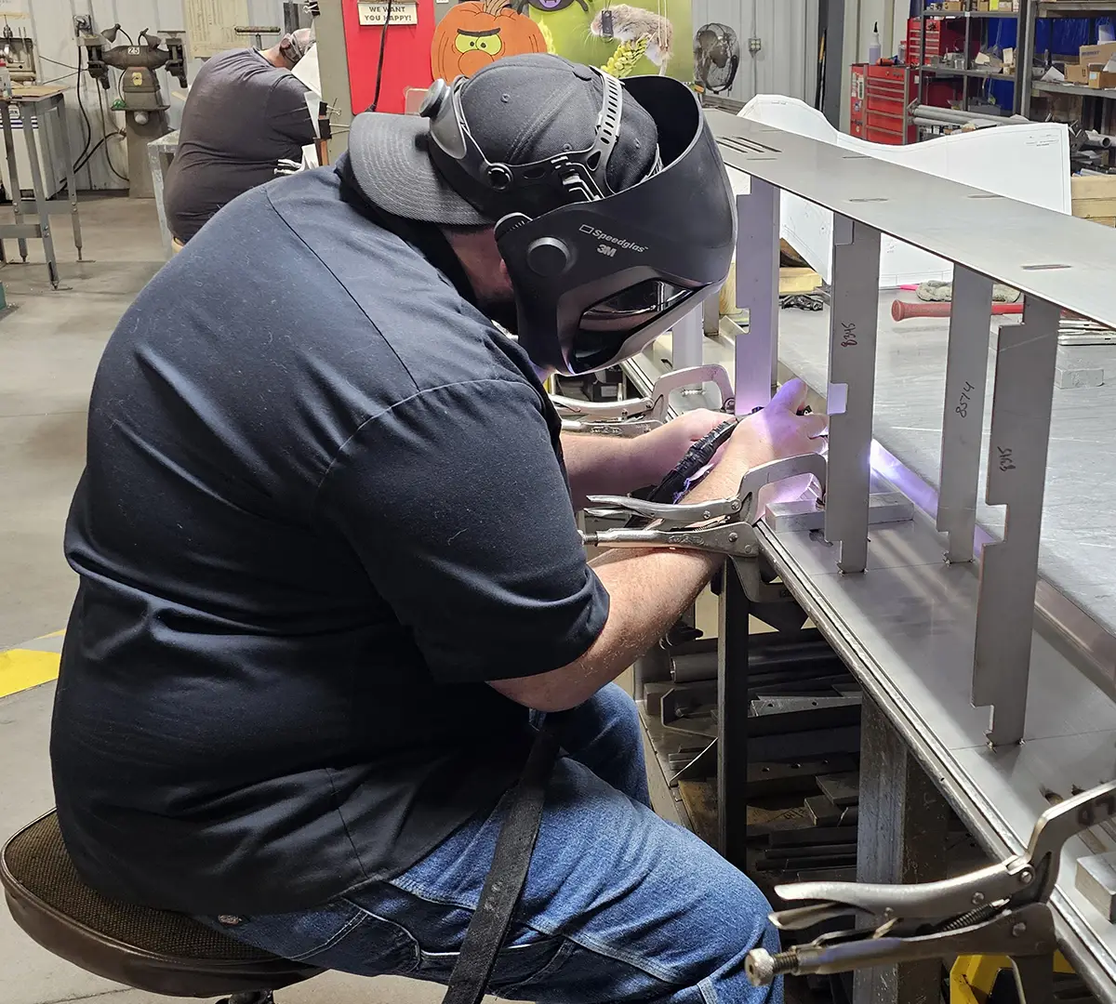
1. Compute the real length of the gray baseball cap at (504, 134). Measure in m. Digits only.
0.27
2. Quick check: width of the welding helmet at (570, 199), in m? Digits only.
0.26
3. Width of the short sleeve at (469, 531) please. Measure in m. Digits only.
0.19
4. Estimate the distance that separates the c-clamp locking pliers at (708, 522) and the gray baseball cap at (504, 134). Measure in m. Digits only.
0.48
5. Measure how far the short sleeve at (469, 531) and the welding helmet at (570, 199) are from each other. Measure in m. Digits only.
0.33
